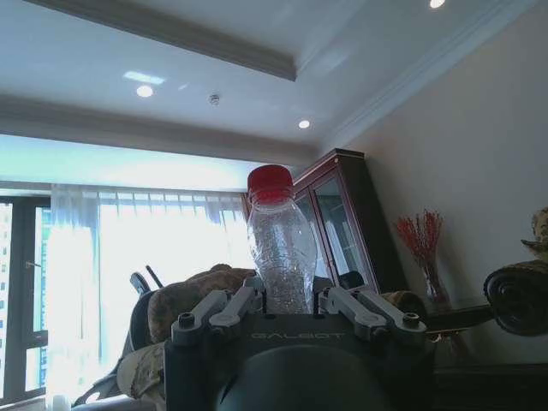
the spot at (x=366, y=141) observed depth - 10.7 ft.
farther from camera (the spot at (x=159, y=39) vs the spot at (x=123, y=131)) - The spot at (x=123, y=131).
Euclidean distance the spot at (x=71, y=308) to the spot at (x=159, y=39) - 7.6 ft.
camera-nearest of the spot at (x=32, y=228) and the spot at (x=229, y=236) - The spot at (x=32, y=228).
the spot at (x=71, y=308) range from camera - 9.4 ft.
